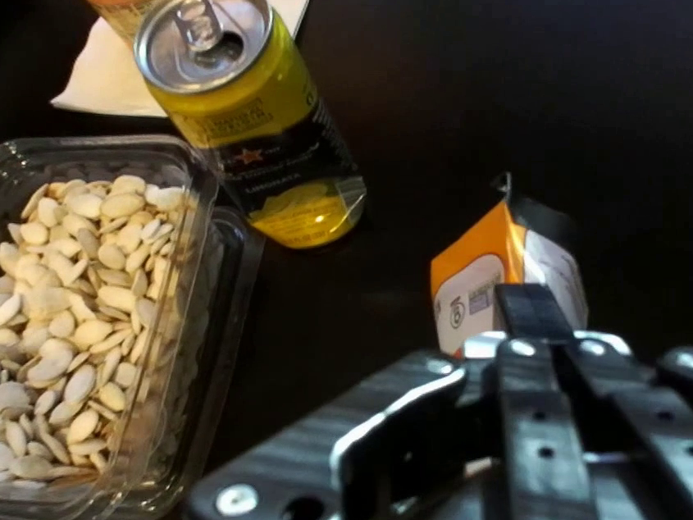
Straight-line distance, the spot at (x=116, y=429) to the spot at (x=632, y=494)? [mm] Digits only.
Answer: 242
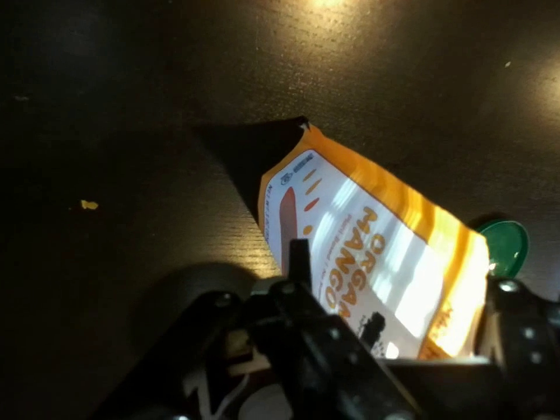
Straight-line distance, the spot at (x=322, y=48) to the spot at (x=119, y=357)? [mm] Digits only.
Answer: 263
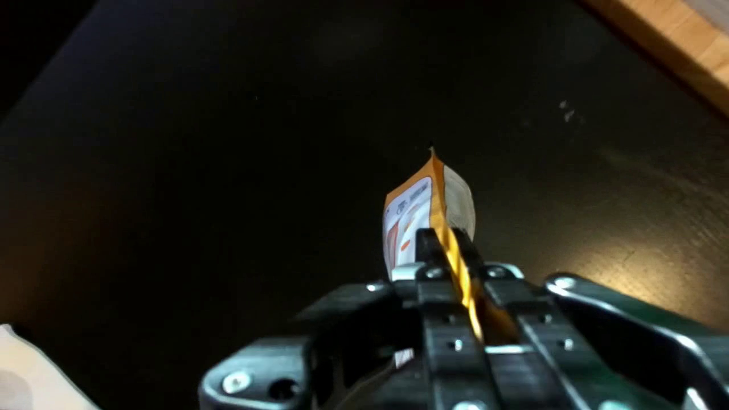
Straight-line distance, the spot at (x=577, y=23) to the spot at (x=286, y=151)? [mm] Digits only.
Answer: 284
